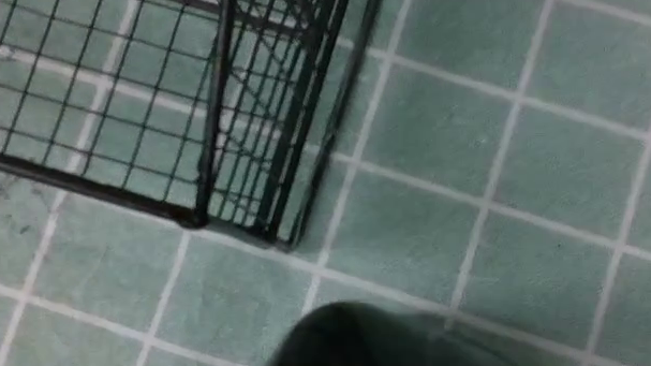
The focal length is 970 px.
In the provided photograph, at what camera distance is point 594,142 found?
1.097ft

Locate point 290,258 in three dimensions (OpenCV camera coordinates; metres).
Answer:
(-0.012, 0.026, 0.342)

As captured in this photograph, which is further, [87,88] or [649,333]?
[87,88]

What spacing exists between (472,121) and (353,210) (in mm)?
53

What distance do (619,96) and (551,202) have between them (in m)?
0.045

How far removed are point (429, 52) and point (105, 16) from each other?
11.7cm

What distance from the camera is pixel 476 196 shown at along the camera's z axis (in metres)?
0.337

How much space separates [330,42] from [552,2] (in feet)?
0.264

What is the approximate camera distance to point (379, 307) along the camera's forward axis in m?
0.335

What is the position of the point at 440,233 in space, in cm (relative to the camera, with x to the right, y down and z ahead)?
(4.0, 1.8, 33.7)

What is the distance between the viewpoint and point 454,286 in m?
0.333

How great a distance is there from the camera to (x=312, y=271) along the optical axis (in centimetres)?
34.0

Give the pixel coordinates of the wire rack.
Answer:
(228, 29)

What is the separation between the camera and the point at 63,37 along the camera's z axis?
36.4cm

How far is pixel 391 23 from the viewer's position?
0.351 meters

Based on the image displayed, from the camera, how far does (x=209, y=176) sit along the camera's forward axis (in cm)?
23.6

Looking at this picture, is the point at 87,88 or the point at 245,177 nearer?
the point at 245,177
